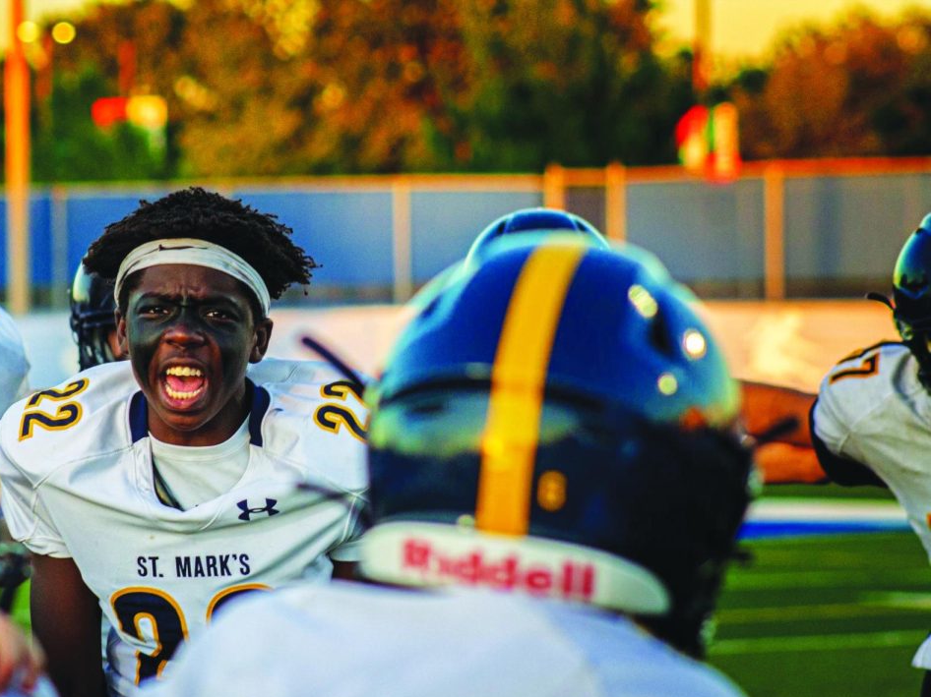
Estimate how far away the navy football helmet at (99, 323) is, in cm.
914.8
